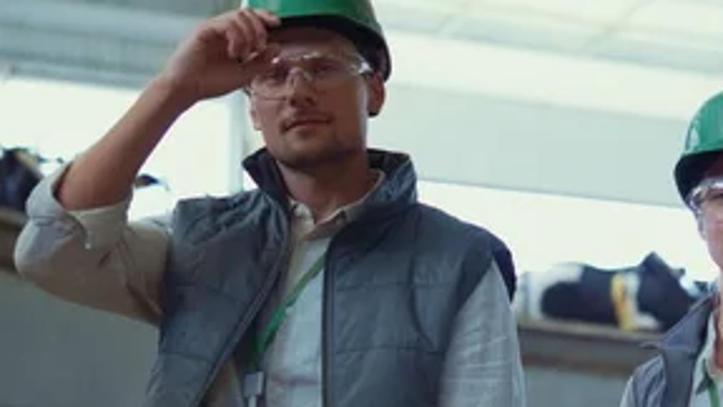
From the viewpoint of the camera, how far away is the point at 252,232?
2521mm

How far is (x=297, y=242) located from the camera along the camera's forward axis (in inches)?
100

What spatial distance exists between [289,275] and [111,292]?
0.24 metres

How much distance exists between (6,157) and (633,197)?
9.91 m

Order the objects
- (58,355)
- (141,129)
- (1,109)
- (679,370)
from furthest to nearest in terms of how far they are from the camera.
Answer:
(1,109)
(58,355)
(679,370)
(141,129)

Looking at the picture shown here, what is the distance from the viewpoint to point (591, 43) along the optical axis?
16087mm

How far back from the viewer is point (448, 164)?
643 inches

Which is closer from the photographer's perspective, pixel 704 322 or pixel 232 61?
pixel 232 61

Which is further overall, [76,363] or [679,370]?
[76,363]

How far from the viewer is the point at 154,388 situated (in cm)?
242

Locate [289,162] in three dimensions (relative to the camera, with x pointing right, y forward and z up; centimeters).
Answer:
(-10, 249, 6)

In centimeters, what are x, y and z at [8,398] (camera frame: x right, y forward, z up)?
(-138, 717, -77)

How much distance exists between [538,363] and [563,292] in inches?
31.7

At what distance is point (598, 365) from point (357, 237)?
25.7 ft

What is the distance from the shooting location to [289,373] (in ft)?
7.91

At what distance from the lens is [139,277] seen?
2519mm

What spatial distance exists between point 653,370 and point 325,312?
987 millimetres

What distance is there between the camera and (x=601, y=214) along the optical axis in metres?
17.5

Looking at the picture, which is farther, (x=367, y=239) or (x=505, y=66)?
(x=505, y=66)

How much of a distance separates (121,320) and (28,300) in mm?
623

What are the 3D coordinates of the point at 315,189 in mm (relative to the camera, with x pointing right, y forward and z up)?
(-65, 2568, 19)

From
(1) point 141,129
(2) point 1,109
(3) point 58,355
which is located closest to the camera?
(1) point 141,129

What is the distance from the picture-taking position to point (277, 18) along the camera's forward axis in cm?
246
